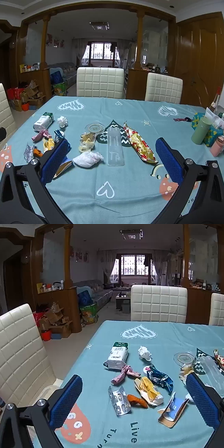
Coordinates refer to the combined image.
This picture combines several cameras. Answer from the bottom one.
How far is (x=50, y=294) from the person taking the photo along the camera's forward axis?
2222 millimetres

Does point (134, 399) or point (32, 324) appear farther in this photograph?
point (32, 324)

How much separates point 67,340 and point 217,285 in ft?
9.275

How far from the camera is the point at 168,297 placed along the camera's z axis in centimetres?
78.7

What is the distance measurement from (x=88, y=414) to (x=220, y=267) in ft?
8.965

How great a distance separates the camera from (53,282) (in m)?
2.411

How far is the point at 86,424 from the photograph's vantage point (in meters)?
0.229

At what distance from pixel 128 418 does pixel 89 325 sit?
102.72 inches

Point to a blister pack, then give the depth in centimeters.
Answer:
(117, 399), 28.4 centimeters

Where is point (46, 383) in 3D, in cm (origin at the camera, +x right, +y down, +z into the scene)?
(-41.0, 28.1, 67.8)

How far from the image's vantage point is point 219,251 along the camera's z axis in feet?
4.509

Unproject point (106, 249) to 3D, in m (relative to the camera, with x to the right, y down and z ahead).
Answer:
(-0.402, -3.870, 4.933)

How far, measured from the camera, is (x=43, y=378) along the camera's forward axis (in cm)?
65.7

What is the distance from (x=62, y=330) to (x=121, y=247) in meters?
4.601

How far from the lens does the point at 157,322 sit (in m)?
0.697

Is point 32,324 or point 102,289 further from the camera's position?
point 102,289

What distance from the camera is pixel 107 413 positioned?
0.256 meters

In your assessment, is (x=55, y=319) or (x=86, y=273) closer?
(x=55, y=319)
